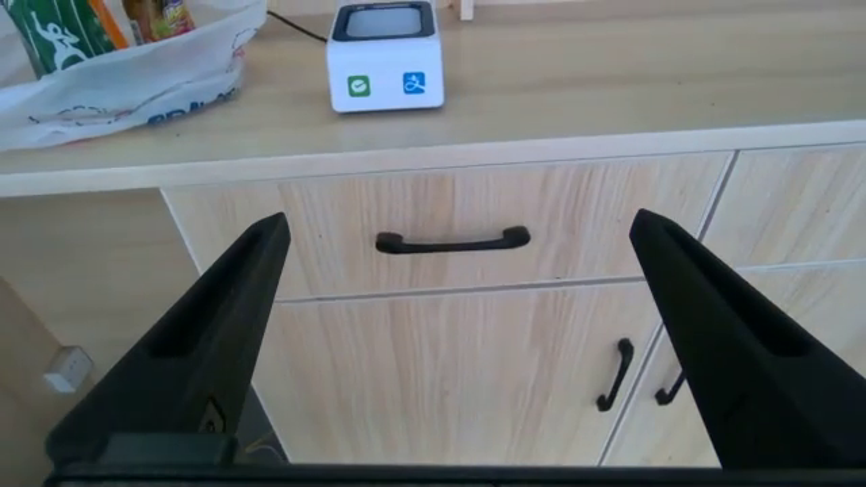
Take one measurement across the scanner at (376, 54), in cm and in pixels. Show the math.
Real span ≈ 9.2 cm
Opposite edges: (326, 57), (441, 52)
Span in pixels = √((441 − 326)² + (57 − 52)²) = 115 px
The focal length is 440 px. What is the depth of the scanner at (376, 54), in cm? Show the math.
Depth = focal length × real span / span in pixels = 440 × 9.2 / 115 = 35.2 cm
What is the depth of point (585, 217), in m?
0.391
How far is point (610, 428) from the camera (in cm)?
64.7
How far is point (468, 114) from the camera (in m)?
0.379
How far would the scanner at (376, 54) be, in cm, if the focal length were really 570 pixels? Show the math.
Depth = focal length × real span / span in pixels = 570 × 9.2 / 115 = 45.6 cm
